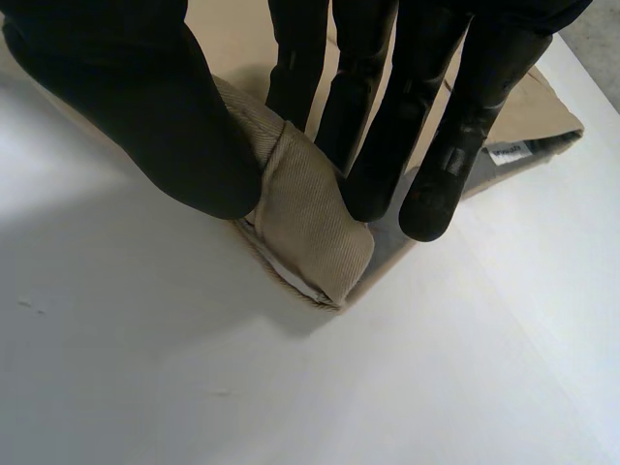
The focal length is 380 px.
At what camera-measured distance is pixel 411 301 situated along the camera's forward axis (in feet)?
0.610

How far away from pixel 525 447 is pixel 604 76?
61.3 centimetres

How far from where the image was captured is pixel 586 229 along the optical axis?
0.318 m

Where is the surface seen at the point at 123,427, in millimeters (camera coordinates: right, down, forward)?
(-55, 60, 114)

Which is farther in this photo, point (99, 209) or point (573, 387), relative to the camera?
point (573, 387)

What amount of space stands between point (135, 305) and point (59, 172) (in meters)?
0.053

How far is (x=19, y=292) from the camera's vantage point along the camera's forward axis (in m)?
0.115

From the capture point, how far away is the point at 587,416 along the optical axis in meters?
0.223

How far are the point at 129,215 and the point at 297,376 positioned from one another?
0.086 metres

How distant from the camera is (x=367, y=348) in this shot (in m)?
0.164

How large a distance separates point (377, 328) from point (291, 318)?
43mm

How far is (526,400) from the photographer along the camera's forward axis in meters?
0.200

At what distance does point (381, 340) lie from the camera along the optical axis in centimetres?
16.9

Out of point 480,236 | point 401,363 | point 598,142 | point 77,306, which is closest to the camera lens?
point 77,306

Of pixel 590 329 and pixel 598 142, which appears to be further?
pixel 598 142

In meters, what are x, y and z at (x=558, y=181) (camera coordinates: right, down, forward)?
(0.218, -0.041, 0.328)

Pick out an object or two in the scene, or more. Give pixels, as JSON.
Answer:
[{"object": "small white tag", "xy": [509, 151]}]

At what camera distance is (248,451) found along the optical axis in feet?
0.419
